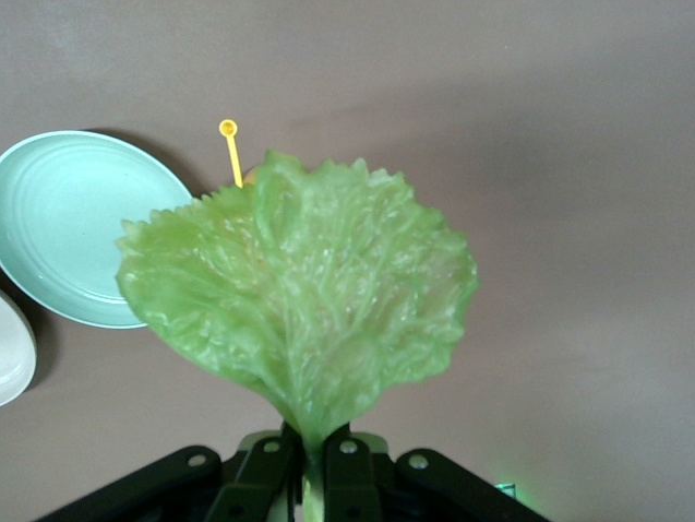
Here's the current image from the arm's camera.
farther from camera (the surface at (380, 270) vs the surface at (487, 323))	the surface at (487, 323)
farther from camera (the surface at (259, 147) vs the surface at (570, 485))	the surface at (570, 485)
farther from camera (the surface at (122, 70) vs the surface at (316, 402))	the surface at (122, 70)
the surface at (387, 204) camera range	12 cm
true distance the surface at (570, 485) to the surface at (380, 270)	71 cm
